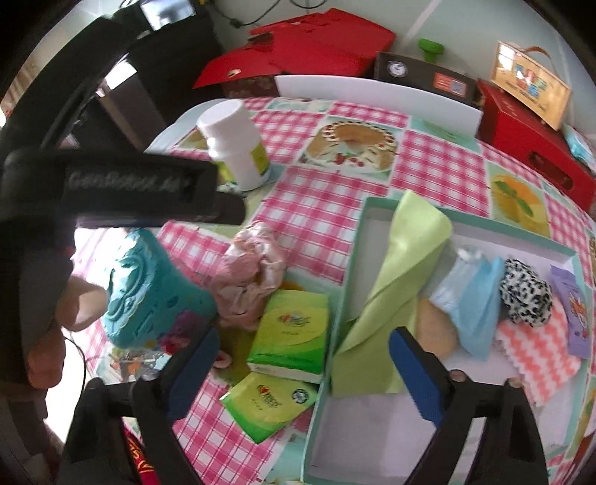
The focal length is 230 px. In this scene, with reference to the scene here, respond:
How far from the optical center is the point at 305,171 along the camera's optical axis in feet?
0.84

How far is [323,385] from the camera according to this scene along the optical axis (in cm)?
13.2

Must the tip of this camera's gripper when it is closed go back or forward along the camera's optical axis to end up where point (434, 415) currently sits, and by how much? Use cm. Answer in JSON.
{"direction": "back", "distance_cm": 7.3}

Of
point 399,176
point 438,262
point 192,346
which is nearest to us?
point 192,346

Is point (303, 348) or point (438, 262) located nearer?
point (303, 348)

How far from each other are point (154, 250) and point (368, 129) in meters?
0.30

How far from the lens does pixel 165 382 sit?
0.06 m

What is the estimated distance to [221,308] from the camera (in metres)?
0.18

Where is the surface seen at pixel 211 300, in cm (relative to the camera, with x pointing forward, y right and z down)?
(18.9, -8.0, 3.3)

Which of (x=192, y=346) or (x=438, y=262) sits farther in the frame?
(x=438, y=262)

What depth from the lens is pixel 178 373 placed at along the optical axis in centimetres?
6.6

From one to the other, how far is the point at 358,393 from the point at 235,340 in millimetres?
110

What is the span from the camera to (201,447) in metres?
0.14

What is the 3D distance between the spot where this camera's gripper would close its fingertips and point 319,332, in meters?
0.02

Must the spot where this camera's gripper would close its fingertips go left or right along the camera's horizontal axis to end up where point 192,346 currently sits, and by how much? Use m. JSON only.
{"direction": "left", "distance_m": 0.046}

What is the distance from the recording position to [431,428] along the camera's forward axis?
0.399 feet

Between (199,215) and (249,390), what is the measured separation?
0.437 ft

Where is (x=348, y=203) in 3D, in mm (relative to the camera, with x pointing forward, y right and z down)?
(227, 47, -61)

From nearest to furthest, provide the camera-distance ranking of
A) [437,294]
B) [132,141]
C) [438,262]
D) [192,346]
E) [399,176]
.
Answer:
[192,346] < [437,294] < [438,262] < [399,176] < [132,141]

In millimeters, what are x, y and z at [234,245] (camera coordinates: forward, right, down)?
(192, -59, -15)

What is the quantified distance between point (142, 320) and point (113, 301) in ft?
0.10

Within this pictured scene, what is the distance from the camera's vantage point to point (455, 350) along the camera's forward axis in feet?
0.45

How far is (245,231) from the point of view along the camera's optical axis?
0.664ft

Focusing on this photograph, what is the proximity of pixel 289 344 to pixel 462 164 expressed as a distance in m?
0.29

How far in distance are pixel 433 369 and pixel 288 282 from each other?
0.14 m

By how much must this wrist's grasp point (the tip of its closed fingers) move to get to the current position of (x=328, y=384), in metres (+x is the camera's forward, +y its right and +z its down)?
(0.009, 0.016, 0.045)
